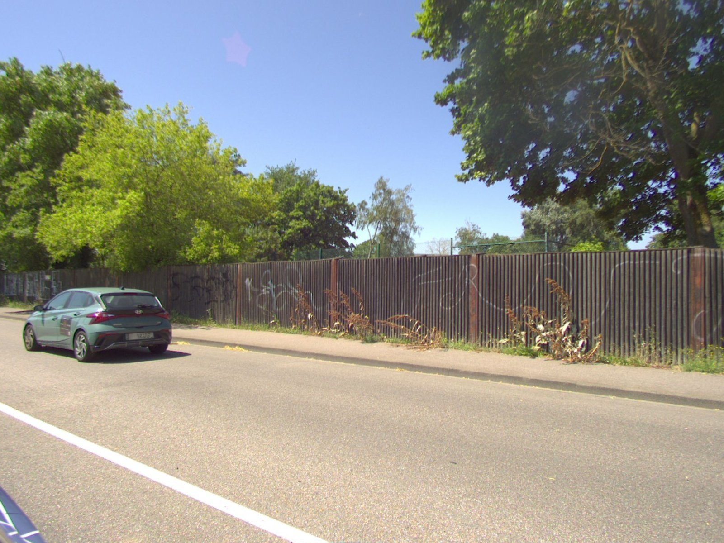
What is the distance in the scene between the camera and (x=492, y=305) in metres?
9.90

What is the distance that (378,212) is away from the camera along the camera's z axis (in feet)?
254

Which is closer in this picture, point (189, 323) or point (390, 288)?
point (189, 323)

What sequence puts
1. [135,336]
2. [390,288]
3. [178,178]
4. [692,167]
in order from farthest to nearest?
[178,178] > [692,167] > [390,288] > [135,336]

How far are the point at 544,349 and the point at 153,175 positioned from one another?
1440cm

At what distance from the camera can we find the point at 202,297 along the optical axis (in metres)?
15.8

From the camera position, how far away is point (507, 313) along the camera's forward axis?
9.74 m

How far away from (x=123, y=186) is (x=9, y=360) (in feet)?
26.8

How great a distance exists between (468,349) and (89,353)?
24.8 feet

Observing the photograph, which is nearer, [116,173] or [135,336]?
[135,336]

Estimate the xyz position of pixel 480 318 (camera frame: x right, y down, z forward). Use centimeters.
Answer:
(263, 101, 1007)

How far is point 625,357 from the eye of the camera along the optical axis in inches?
329

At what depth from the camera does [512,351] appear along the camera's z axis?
918 centimetres

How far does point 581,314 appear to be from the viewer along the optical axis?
8.93 m

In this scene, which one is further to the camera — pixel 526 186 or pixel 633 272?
pixel 526 186

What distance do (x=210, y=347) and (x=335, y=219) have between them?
202ft

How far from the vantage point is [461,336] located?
10.3m

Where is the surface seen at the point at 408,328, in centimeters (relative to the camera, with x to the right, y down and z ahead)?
(112, 134, 1098)

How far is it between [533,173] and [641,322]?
1042 cm

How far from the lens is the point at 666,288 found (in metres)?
8.21

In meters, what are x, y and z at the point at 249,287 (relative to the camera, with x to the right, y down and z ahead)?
(-3.64, 0.49, 14.42)

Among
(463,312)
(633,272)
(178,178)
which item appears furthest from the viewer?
(178,178)

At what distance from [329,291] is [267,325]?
284cm
